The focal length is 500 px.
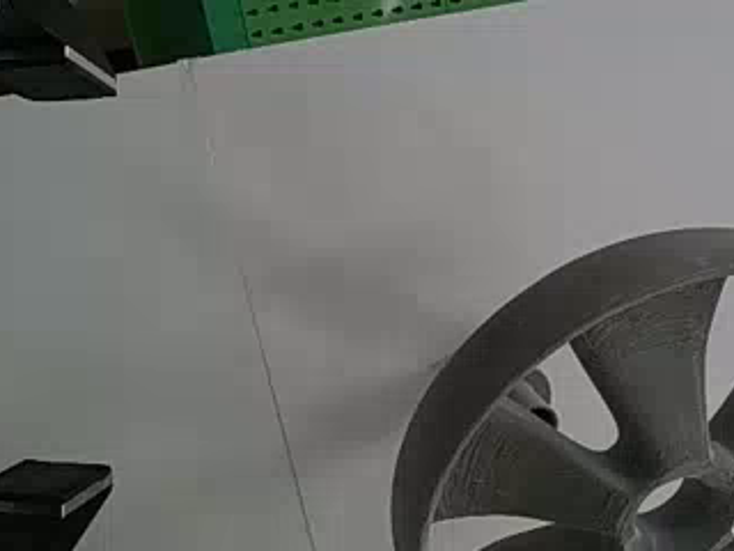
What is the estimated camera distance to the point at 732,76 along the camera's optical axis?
17.73 inches

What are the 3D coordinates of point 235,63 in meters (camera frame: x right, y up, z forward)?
(-0.105, 0.168, 0.389)

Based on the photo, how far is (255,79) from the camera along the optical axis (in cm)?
39.4

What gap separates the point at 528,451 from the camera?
24.5cm

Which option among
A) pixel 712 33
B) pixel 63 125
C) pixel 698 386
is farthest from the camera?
pixel 712 33

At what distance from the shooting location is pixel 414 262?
1.462 ft

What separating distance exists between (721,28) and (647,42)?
0.07m

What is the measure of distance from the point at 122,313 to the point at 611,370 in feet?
1.23

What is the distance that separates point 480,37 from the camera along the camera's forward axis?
16.21 inches

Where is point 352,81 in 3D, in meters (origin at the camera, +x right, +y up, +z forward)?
(-0.012, 0.159, 0.405)

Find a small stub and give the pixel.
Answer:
(540,402)

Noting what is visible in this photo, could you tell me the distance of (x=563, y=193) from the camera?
17.78 inches

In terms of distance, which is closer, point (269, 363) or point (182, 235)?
point (182, 235)

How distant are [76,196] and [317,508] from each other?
1.182ft

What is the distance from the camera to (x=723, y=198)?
0.48 m

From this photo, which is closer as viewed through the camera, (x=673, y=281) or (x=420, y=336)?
(x=673, y=281)

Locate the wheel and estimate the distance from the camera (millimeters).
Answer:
(659,379), 236 millimeters

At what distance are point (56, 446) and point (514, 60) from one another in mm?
526

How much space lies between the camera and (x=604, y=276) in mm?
207
